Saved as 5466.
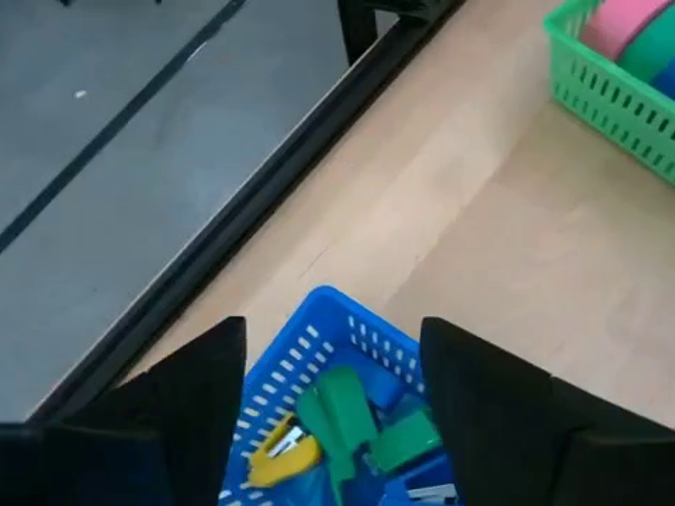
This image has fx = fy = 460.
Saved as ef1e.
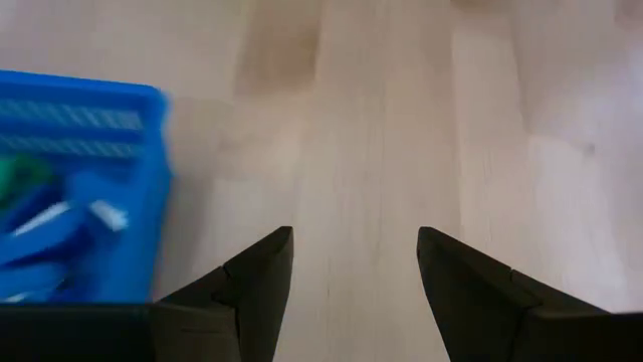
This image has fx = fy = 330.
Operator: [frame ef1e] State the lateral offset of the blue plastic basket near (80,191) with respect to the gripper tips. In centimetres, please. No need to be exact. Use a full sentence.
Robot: To line the gripper up with the blue plastic basket near (80,191), it needs to move 13 cm to the left.
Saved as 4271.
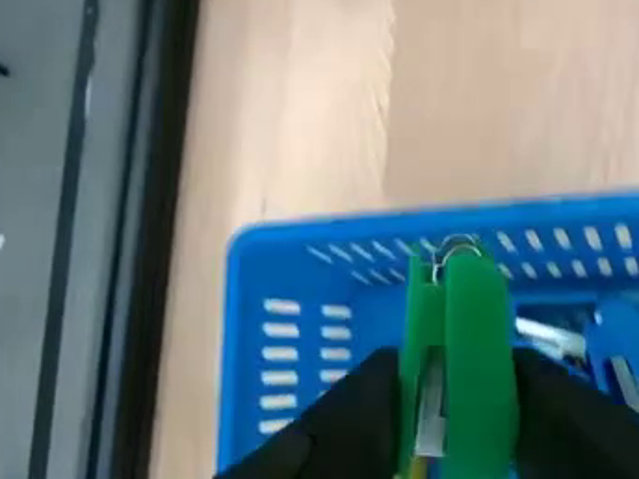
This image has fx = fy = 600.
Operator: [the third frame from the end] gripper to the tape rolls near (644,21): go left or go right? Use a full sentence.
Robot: Measured against the claw, the tape rolls near (644,21) lies right.
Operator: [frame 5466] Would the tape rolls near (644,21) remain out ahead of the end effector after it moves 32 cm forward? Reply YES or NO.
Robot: NO.
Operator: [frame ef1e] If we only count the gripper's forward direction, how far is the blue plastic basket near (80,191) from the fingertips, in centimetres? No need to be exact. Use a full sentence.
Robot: Along where the gripper points, the separation between its tips and the blue plastic basket near (80,191) is 5 cm.
